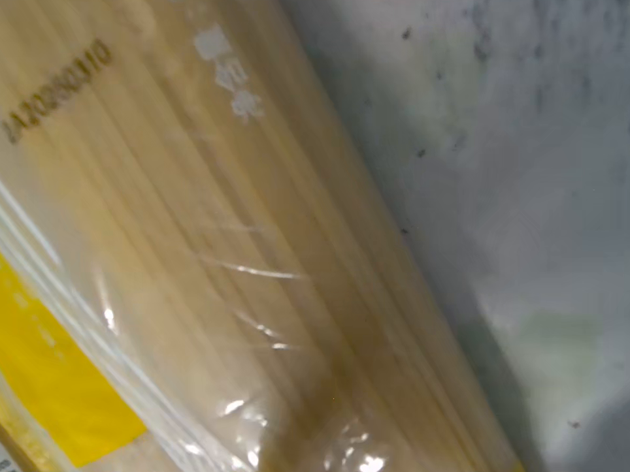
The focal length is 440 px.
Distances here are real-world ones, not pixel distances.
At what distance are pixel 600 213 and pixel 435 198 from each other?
0.030 m

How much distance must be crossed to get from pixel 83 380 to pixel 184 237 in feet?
0.200

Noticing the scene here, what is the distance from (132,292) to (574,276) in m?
0.085

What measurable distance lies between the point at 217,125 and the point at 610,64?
0.213 feet

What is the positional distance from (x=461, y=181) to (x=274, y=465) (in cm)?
6.7

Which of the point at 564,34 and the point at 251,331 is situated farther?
the point at 251,331

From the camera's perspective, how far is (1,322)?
12.5cm

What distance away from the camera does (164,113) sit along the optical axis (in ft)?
0.266

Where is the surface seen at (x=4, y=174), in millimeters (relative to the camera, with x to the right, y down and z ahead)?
(-57, -10, 97)

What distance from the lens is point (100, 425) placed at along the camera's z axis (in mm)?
126

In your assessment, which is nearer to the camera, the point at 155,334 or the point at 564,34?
the point at 564,34

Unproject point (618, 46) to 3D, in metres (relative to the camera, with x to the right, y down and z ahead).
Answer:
(0.048, -0.028, 0.063)

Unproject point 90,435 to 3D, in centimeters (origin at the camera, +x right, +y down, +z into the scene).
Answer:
(-5.8, 5.0, 12.8)

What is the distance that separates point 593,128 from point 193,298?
0.077m

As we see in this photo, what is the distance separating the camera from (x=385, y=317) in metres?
0.081

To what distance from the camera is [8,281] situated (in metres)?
0.119

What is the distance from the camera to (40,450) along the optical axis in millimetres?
147

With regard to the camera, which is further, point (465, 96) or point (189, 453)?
point (189, 453)

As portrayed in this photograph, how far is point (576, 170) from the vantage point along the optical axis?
0.071 meters

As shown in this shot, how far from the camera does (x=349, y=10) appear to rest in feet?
0.275

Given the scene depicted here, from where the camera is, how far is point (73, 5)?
0.082 m
